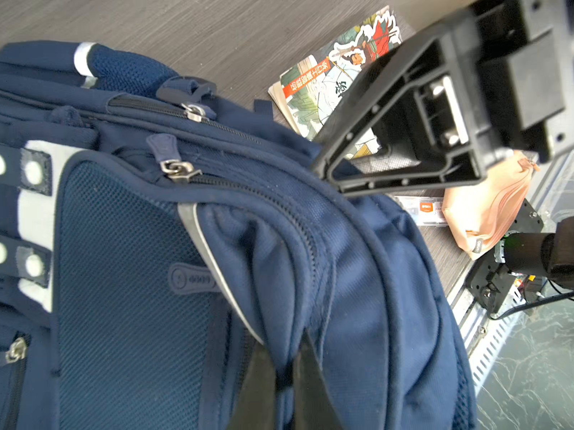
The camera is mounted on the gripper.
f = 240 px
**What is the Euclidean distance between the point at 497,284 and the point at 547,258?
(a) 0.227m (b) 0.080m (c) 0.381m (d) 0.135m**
(b)

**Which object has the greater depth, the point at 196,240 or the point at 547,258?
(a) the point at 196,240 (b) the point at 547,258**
(b)

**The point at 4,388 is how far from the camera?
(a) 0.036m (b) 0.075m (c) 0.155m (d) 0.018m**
(c)

